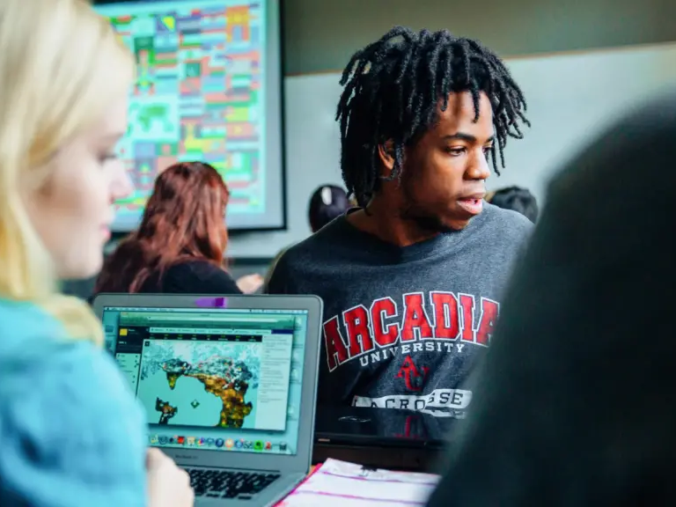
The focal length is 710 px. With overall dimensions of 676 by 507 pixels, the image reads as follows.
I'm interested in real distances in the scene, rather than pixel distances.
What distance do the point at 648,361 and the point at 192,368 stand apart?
2.56 feet

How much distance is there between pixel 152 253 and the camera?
2.24 m

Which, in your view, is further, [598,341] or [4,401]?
[4,401]

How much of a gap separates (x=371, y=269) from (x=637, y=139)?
3.72ft

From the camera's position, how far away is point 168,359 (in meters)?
1.01

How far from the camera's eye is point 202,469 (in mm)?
945

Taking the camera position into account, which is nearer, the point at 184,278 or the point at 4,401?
the point at 4,401

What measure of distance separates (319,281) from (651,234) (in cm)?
116

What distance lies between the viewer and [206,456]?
956 mm

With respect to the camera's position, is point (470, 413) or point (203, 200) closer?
point (470, 413)

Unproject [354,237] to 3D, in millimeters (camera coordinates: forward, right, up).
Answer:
(1504, 34, 34)

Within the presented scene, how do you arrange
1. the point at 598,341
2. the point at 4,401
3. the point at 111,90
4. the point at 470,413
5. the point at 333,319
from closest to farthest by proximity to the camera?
1. the point at 598,341
2. the point at 470,413
3. the point at 4,401
4. the point at 111,90
5. the point at 333,319

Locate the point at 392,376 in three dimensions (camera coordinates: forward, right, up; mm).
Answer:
(1339, 102, -231)

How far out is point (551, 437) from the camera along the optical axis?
1.06 ft

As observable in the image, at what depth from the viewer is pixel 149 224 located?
91.4 inches

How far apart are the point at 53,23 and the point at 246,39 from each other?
2.94 meters

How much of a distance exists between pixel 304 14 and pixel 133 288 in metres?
1.88

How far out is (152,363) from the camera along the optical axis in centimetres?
102

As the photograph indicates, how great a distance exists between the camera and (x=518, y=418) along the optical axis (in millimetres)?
330

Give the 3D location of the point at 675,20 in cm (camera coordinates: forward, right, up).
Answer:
(304, 143, 98)

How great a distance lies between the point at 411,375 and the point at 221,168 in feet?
7.59

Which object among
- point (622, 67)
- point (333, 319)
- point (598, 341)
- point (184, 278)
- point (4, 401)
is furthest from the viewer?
point (622, 67)

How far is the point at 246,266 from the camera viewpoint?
3539 mm
